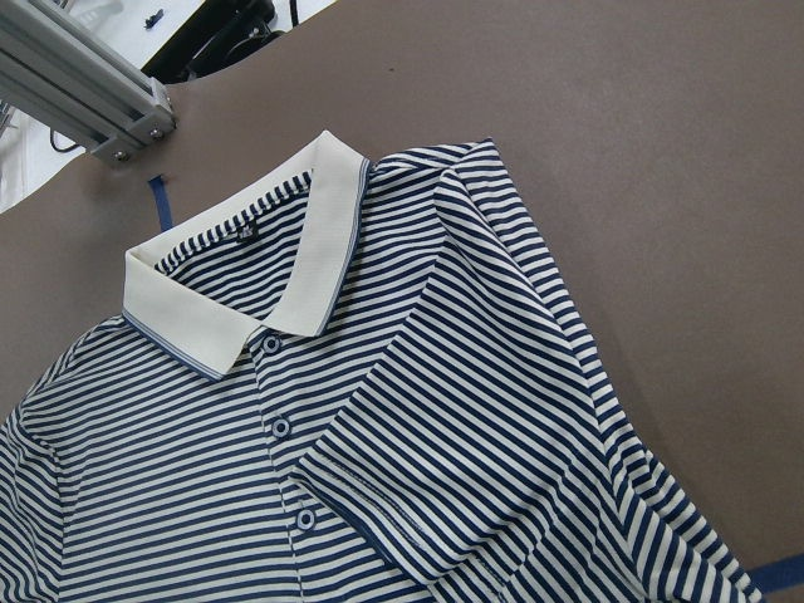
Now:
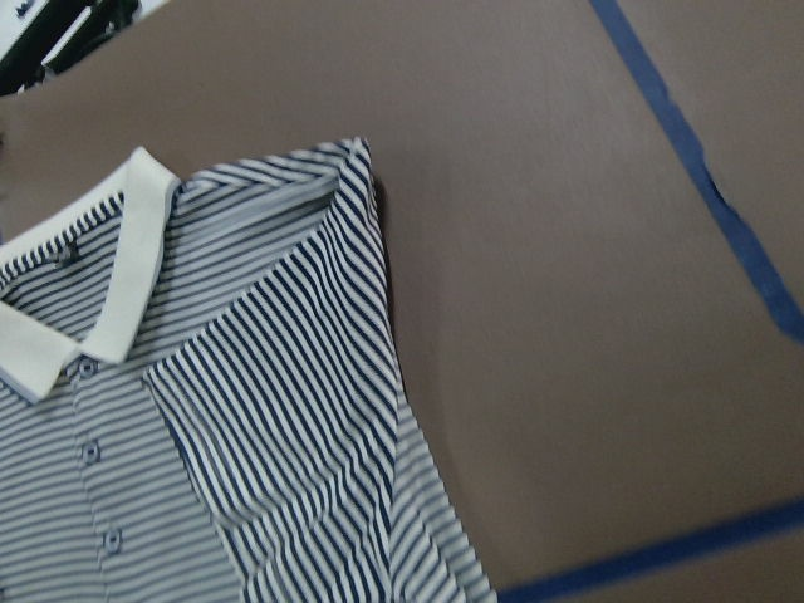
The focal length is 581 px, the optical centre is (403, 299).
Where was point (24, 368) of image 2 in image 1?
[202, 345]
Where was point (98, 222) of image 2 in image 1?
[281, 202]
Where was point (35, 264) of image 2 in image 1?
[212, 243]
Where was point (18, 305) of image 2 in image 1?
[189, 285]
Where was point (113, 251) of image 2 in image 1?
[296, 230]
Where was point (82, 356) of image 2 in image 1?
[268, 331]
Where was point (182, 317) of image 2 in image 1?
[373, 293]
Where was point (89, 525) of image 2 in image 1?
[277, 505]
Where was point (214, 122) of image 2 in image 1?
[400, 105]
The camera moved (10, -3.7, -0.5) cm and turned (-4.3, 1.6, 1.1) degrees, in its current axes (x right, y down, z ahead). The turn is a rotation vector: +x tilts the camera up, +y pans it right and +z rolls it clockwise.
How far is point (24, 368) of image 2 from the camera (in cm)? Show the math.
Match in image 1: (202, 345)
Lens distortion: small
With the camera's turn undone = (202, 345) rotated by (4.3, -1.6, -1.1) degrees = (185, 306)
Parallax in x = 185 - 24 = 161 px
Pixels from centre = 185 - 403 = -218 px
Depth = (focal length * move right - pixels from centre * move ahead) / parallax = (581 * 10 - (-218) * (-0.5)) / 161 = (5810 - 109) / 161 = 5701 / 161 = 35.4 cm
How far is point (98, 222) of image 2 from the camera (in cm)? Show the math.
Match in image 1: (281, 202)
Lens distortion: small
With the camera's turn undone = (281, 202) rotated by (4.3, -1.6, -1.1) degrees = (260, 158)
Parallax in x = 260 - 98 = 162 px
Pixels from centre = 260 - 403 = -143 px
Depth = (focal length * move right - pixels from centre * move ahead) / parallax = (581 * 10 - (-143) * (-0.5)) / 162 = (5810 - 71.5) / 162 = 5738.5 / 162 = 35.4 cm
